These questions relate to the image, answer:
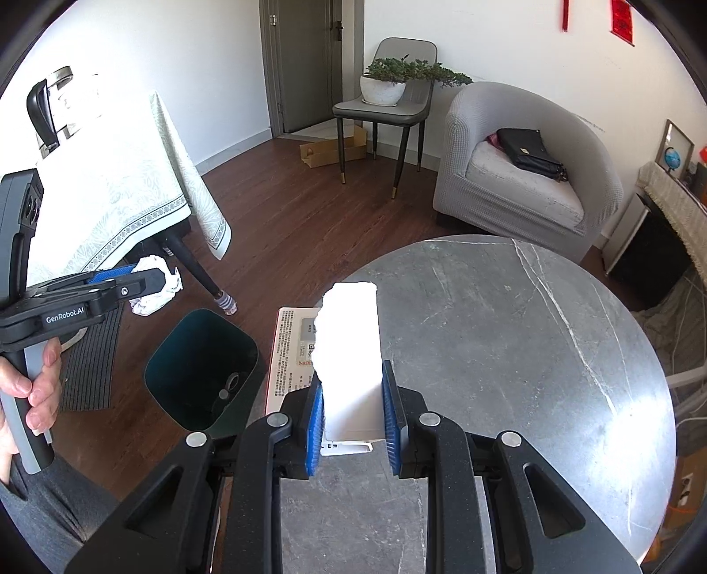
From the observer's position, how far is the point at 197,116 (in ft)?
4.28

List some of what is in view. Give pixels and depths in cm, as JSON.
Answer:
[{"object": "round grey marble desk", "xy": [508, 336], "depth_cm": 21.1}, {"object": "dark green trash bin", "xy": [201, 369], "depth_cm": 59.7}, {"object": "torn white carton", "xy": [351, 353], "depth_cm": 10.7}]

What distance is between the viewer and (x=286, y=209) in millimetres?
1230

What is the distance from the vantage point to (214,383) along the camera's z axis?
2.174ft

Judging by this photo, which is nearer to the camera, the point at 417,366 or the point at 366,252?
the point at 417,366

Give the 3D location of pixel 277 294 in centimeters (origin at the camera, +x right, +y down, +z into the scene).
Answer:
(-25.6, -0.9, 90.5)

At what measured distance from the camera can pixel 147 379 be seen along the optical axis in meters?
0.42

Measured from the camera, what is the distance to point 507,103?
86.2 cm

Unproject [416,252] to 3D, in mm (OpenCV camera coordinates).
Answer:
(66, -46, 273)

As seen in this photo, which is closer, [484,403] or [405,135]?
[484,403]

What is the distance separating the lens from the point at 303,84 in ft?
5.85

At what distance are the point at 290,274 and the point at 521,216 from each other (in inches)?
34.39

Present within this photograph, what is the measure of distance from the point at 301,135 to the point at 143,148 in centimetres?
192.7

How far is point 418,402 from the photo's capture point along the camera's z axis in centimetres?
8.4

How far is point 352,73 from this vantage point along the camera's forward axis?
81.71 inches

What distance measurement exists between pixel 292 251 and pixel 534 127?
1.28 meters

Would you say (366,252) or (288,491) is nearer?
(288,491)

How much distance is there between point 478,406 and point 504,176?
0.89 metres
